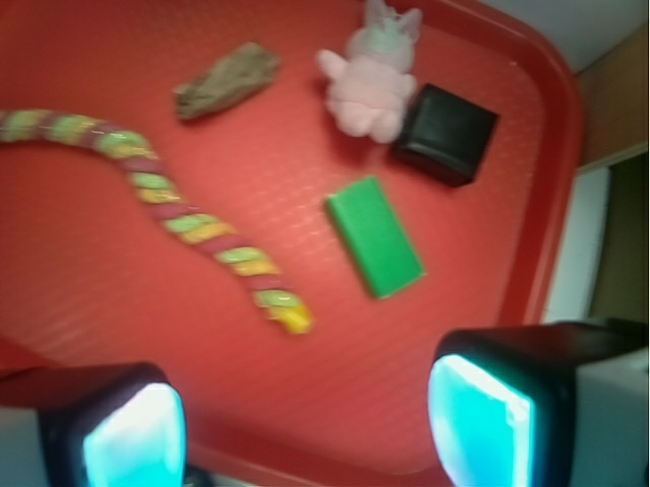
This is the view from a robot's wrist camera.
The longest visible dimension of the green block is 6.0 cm.
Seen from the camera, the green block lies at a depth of 17.1 cm.
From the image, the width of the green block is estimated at 3.1 cm.
